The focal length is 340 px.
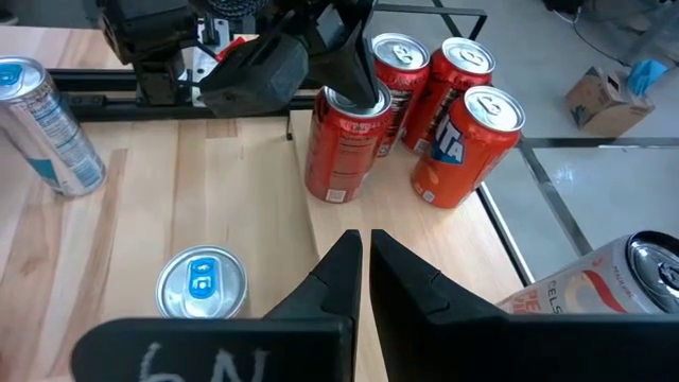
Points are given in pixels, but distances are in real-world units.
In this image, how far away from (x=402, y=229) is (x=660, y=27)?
3212mm

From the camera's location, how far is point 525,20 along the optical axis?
2582 mm

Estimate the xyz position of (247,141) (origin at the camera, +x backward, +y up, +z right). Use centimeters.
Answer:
(-43.7, 5.8, -11.4)

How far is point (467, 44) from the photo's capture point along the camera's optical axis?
0.340 m

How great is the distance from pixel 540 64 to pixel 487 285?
2.456 m

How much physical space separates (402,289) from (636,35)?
11.945 ft

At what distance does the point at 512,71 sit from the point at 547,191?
3.034ft

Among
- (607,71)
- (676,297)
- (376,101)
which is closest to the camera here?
(676,297)

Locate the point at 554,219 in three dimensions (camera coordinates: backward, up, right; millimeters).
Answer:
(-1547, -143, 982)

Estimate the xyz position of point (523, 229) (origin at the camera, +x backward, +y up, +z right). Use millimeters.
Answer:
(-1484, -183, 806)

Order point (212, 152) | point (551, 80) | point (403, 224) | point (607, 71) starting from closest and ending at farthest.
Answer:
point (403, 224), point (212, 152), point (607, 71), point (551, 80)

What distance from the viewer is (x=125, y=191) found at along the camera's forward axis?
37.1cm

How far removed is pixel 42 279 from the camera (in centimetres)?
30.9

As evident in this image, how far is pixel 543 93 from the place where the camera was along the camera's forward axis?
2.076 m

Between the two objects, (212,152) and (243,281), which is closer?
(243,281)

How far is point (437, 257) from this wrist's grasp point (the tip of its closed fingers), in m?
0.252

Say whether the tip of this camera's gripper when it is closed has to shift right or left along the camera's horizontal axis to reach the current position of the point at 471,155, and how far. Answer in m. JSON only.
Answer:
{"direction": "right", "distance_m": 0.105}

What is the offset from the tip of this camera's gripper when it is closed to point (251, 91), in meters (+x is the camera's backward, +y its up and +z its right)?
(-0.043, 0.061, -0.048)

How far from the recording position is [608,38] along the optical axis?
8.404ft

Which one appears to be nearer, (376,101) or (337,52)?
(337,52)

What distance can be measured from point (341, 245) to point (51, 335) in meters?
0.329

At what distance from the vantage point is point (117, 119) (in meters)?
0.418

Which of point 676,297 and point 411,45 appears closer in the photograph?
point 676,297

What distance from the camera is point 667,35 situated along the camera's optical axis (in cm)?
253.7

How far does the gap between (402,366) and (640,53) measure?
341.1 cm

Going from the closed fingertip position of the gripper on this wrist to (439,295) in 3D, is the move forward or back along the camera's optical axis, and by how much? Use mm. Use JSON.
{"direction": "back", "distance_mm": 45}

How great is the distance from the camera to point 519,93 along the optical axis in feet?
6.675
